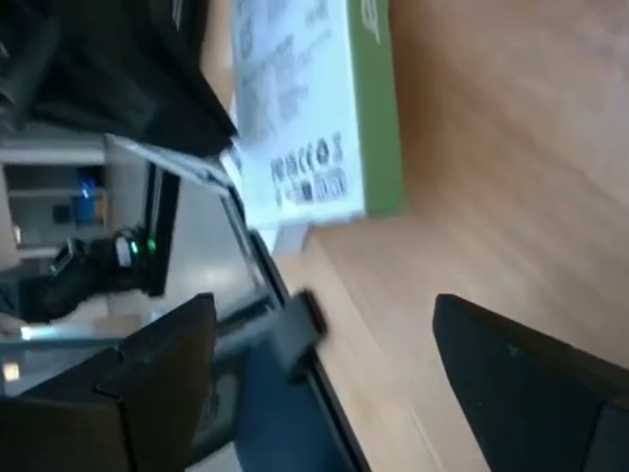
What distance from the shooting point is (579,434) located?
0.208ft

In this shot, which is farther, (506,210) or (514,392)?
(506,210)

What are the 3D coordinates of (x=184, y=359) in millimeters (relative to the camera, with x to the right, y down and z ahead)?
(-25, 24, 80)

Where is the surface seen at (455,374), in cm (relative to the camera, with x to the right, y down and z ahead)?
(3.1, 3.1, 9.7)

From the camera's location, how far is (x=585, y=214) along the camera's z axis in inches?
3.50

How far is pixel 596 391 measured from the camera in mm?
62

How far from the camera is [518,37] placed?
98mm

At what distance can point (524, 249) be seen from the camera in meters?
0.100

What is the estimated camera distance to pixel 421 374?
0.424 feet

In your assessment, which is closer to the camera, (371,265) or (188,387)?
(188,387)

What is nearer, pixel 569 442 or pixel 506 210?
pixel 569 442

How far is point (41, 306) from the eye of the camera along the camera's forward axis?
1.417 feet

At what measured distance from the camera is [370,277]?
146mm

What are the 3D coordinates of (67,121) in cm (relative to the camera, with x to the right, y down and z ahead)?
(-8.8, -4.1, 14.5)

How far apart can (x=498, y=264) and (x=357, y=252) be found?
54 millimetres

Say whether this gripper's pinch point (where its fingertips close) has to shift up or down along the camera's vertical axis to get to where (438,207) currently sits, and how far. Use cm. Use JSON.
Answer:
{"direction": "up", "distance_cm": 2.7}

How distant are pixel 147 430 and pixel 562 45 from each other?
106mm

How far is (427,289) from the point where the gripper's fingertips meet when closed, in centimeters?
3.4

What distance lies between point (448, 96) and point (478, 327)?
0.201 feet

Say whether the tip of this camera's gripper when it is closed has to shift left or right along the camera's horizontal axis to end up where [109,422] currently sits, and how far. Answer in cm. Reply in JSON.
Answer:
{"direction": "left", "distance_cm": 2.9}

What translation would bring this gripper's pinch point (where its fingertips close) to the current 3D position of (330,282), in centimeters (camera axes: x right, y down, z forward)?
(0.4, -0.1, 5.7)

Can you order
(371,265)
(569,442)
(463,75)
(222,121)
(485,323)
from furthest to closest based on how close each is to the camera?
(222,121) > (371,265) > (463,75) > (485,323) > (569,442)

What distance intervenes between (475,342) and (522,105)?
53 millimetres

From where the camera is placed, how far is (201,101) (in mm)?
167

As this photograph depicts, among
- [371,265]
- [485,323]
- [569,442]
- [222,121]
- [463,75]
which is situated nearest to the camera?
[569,442]

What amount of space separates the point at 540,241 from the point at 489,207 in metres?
0.015

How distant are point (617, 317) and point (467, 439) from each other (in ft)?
0.175
